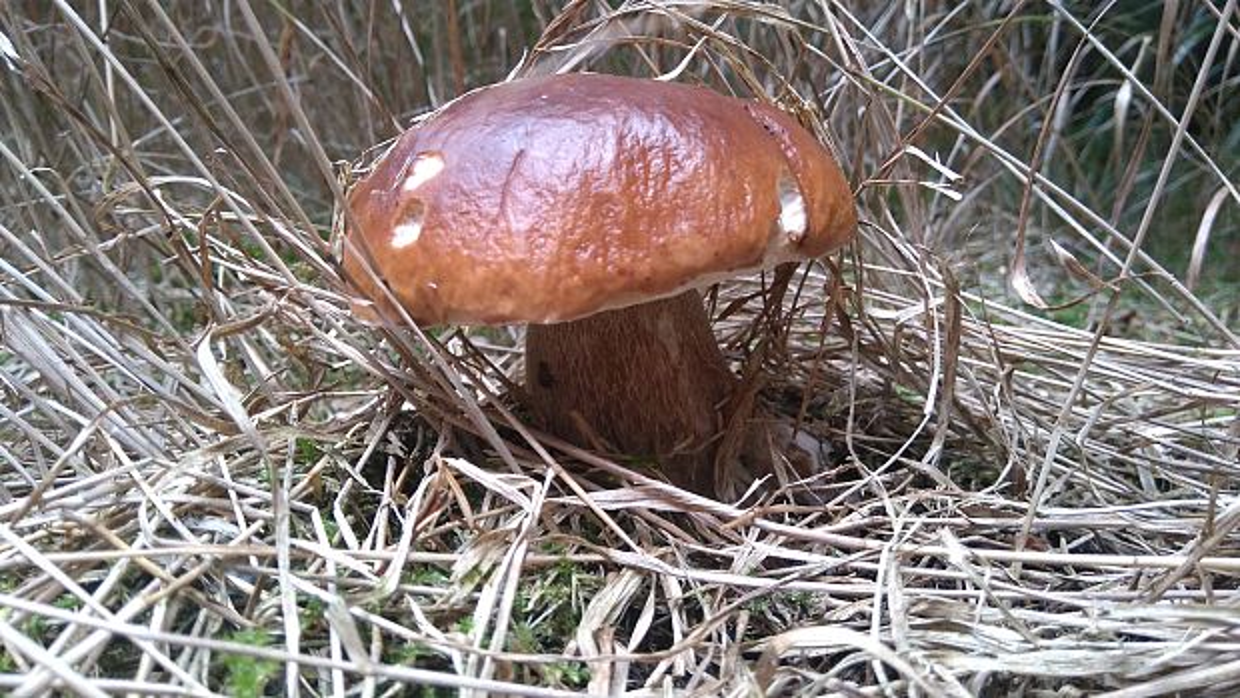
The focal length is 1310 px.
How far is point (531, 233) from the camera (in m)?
0.32
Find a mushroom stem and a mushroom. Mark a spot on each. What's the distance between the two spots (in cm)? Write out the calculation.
Mushroom stem: pixel (635, 385), depth ≈ 38.5 cm
Mushroom: pixel (599, 243), depth ≈ 31.3 cm
Difference in the image plane ≈ 3.7 cm
Depth difference = 38.5 - 31.3 = 7.2 cm
Total distance = √(difference in the image plane² + depth difference²) = √(3.7² + 7.2²) = 8.1 cm
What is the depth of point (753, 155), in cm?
33.3
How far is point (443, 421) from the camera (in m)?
0.37
